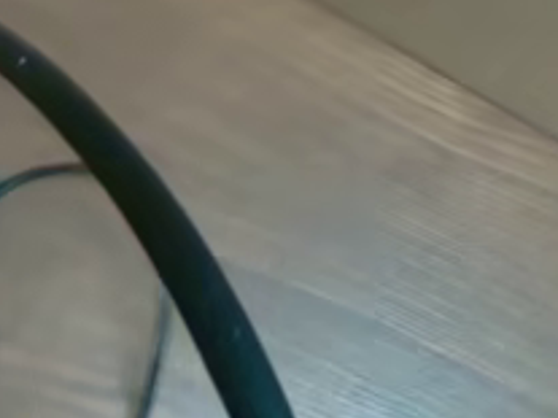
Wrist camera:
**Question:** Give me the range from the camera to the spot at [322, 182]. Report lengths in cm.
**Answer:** 50.8

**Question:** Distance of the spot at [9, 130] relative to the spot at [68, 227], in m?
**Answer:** 0.058

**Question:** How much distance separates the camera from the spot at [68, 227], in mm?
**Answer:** 462

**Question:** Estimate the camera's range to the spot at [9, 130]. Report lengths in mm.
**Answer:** 472

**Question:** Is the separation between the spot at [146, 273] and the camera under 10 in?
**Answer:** nope

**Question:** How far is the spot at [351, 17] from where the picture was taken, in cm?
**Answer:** 54.3

